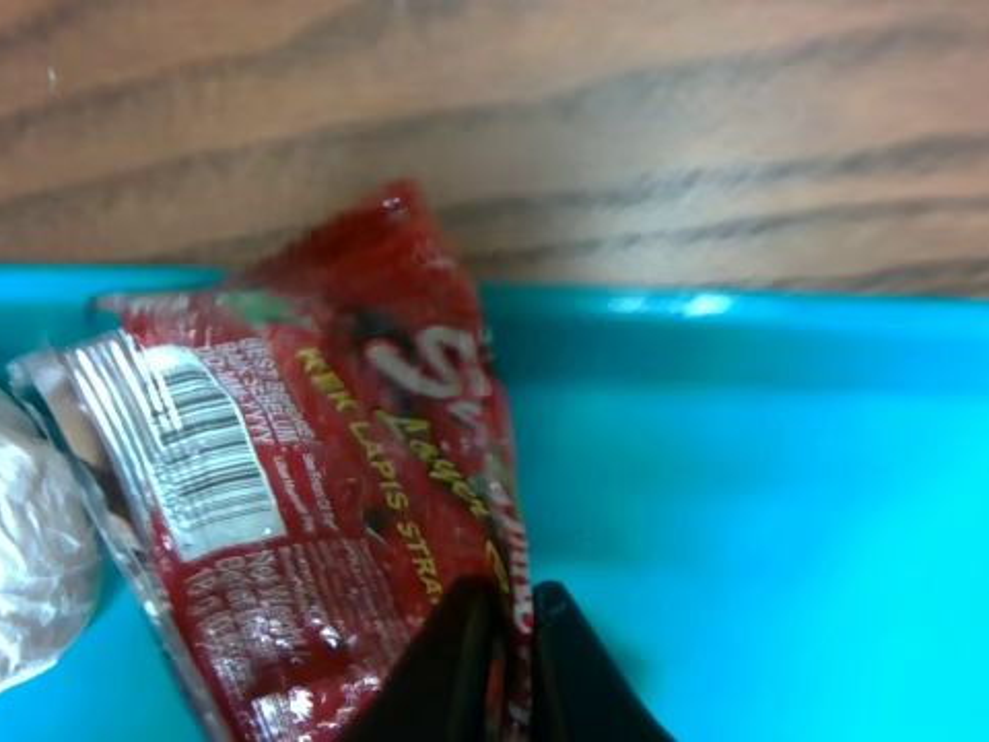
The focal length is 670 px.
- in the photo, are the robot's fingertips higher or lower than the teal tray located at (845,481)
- Lower
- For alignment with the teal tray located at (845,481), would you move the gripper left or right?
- Right
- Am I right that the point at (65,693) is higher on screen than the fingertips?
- No
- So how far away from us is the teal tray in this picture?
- About 0.115 meters
